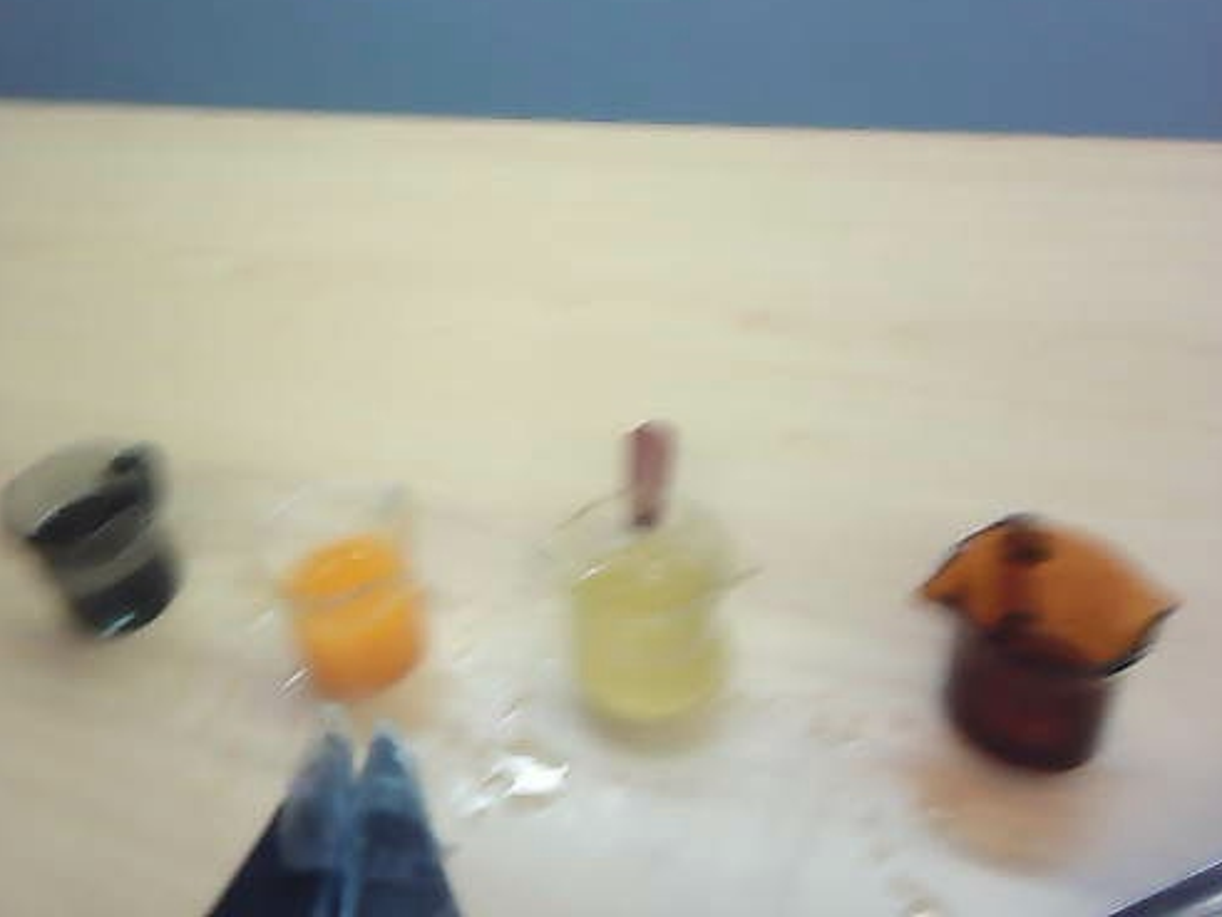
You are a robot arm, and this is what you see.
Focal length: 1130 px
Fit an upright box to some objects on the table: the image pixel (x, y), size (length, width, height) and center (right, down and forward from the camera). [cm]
- brown glass cup: [1022, 704], [4.4, 1.4, 5.4], [12.5, 7.5, 38.5] cm
- glass of orange juice: [351, 592], [11.7, 6.3, 4.2], [-11.0, 3.8, 45.7] cm
- dark tinted glass cup: [88, 513], [6.1, 5.9, 5.6], [-21.0, 3.4, 46.1] cm

